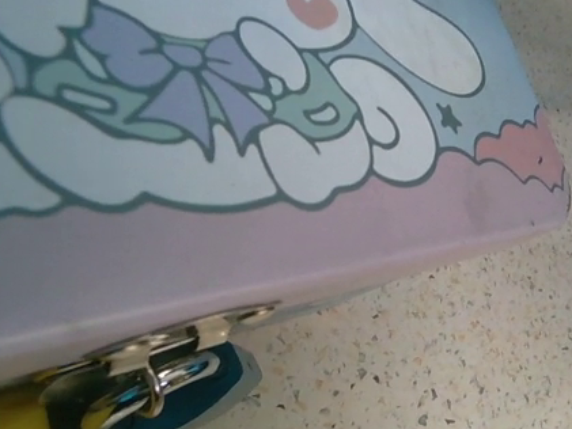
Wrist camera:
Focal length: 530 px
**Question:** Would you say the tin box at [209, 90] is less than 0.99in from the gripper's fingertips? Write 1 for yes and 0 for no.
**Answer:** 0

